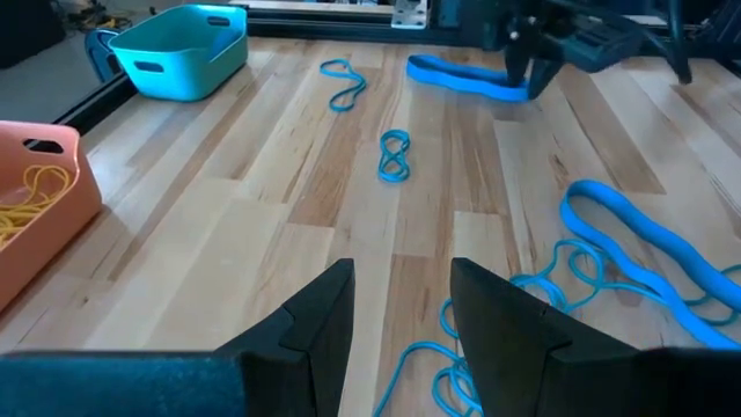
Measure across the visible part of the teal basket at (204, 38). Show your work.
Real size ≈ 15.7 cm
Edges: (132, 81), (246, 21)
Size in the image = sqrt((246 - 132)^2 + (81 - 21)^2) = 129 px
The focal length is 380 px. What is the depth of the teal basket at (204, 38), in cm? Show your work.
Distance = focal length * real size / size in the image = 380 * 15.7 / 129 = 46.2 cm
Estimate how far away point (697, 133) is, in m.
0.371
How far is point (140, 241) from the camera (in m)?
0.269
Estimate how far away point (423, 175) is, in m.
0.323
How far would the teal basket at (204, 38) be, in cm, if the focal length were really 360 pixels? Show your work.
Distance = focal length * real size / size in the image = 360 * 15.7 / 129 = 43.8 cm
